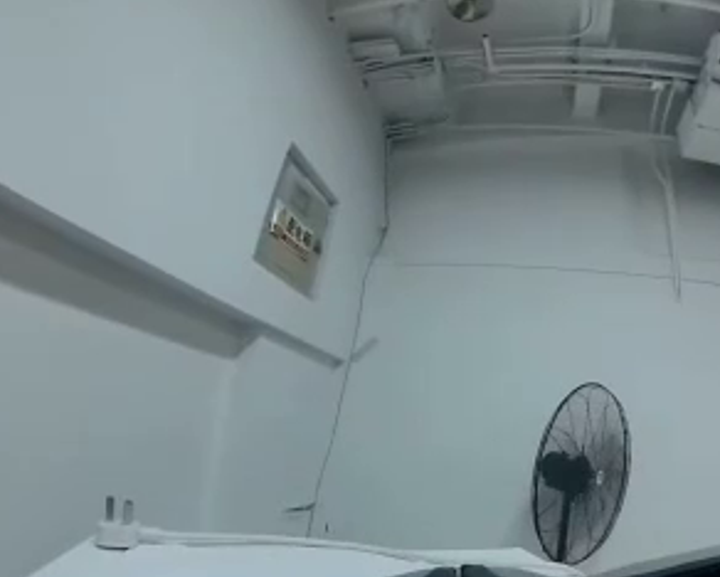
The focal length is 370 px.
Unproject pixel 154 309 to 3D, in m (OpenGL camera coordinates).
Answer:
(-0.670, -0.045, -1.200)

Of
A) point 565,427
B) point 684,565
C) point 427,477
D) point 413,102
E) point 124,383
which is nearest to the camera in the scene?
point 684,565

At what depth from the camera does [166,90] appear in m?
1.064

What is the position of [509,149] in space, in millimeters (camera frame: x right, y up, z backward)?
(891, 912, -2232)

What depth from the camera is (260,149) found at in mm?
1451

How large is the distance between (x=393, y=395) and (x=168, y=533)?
163.9 cm

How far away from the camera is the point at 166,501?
3.728 feet

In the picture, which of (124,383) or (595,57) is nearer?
(124,383)

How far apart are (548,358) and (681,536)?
110.9 centimetres

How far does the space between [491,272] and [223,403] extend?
1460mm

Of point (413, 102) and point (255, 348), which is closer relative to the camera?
point (255, 348)

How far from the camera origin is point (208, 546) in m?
0.275

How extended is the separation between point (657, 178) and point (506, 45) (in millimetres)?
1154

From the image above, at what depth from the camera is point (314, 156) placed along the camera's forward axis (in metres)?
1.772

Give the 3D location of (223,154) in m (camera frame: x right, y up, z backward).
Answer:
(-0.463, 0.457, -1.285)

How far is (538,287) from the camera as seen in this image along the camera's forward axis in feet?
5.977

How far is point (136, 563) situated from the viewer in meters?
0.218

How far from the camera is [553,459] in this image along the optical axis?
1265 millimetres

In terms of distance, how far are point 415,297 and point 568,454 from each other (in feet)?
3.768

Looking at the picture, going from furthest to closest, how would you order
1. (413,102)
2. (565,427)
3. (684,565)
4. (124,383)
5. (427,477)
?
(413,102)
(427,477)
(565,427)
(124,383)
(684,565)

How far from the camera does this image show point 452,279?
2.019 meters

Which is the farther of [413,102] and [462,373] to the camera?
[413,102]

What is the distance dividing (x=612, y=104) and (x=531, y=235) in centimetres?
109.9
